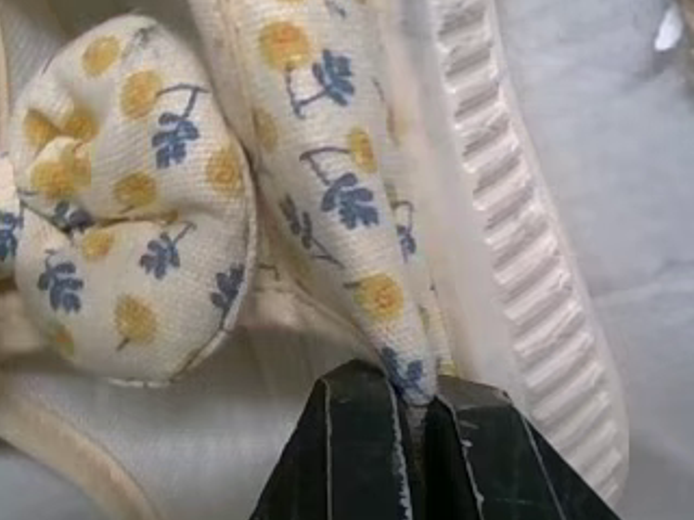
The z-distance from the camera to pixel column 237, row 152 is 4 inches.
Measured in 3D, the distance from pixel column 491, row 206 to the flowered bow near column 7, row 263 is 3 inches.
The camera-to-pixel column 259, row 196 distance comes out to 4 inches.
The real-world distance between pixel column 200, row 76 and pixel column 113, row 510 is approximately 3 inches.
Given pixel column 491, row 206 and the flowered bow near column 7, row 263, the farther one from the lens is pixel column 491, row 206.
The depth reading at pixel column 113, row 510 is 5 inches.
